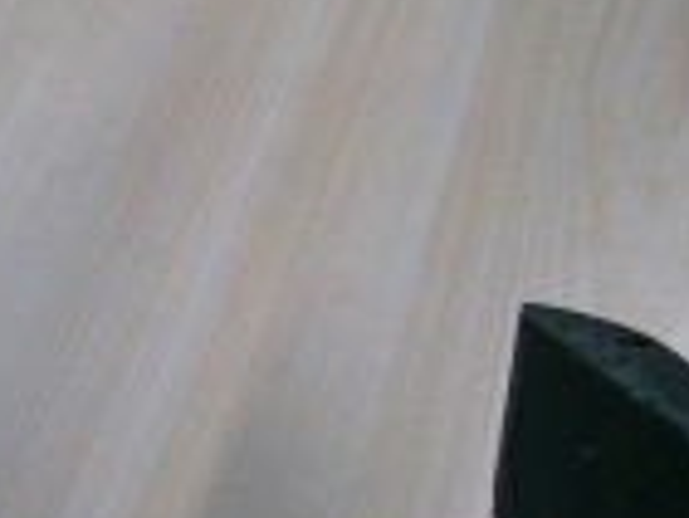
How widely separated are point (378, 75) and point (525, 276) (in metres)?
0.050

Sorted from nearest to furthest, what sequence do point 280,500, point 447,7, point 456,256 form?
1. point 280,500
2. point 456,256
3. point 447,7

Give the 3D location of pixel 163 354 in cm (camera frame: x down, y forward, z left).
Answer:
(1.6, 17.7, 3.1)

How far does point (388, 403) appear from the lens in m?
0.180

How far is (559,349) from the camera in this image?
0.100m

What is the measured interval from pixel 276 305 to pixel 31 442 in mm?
48

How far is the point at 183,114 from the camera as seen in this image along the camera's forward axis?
0.669ft

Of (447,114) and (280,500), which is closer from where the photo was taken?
(280,500)

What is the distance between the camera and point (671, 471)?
86 millimetres

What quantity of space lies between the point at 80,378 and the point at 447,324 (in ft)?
0.208

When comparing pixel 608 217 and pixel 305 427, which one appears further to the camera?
pixel 608 217

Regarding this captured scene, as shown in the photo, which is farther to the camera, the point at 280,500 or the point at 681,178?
the point at 681,178

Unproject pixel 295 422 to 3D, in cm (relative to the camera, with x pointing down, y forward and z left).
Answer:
(2.7, 17.5, 0.8)

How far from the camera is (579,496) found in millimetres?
98

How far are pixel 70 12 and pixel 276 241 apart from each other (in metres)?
0.068

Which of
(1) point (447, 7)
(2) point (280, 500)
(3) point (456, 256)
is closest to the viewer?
(2) point (280, 500)

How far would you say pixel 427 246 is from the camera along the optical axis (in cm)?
19.7

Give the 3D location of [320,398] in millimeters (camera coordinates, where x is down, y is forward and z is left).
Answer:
(23, 178, 5)

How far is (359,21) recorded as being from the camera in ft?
0.731

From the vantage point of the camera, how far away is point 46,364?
0.172 m

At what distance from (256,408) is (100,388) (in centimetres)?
2.6

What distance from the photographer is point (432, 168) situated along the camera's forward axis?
0.207 m

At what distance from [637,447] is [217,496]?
9.0cm
